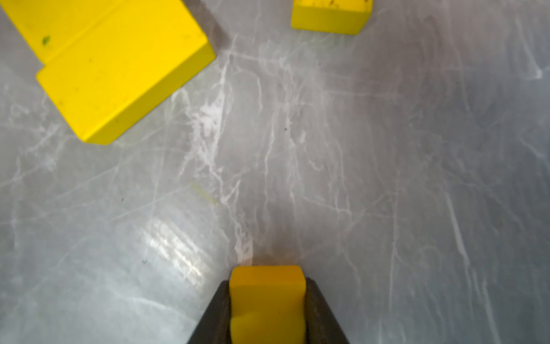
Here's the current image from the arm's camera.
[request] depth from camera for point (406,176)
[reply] 10.3 cm
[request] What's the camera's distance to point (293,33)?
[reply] 9.9 cm
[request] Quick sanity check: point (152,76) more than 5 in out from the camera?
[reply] nope
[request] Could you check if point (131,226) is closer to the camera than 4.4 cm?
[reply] nope
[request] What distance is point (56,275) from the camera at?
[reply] 9.7 cm
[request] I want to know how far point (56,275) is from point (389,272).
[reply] 15.3 cm
